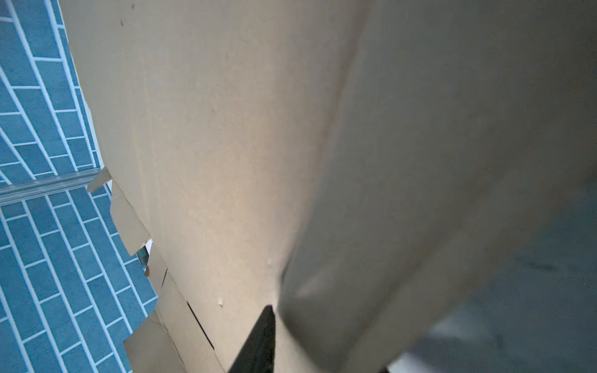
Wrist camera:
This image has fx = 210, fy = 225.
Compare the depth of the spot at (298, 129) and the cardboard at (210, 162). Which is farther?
The cardboard at (210, 162)
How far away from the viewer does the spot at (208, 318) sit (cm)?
17.4 centimeters
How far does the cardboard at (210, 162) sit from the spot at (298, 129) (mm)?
62 millimeters
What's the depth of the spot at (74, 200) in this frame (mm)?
641 millimeters
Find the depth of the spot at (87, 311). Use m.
0.555 meters
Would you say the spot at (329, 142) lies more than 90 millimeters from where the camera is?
No
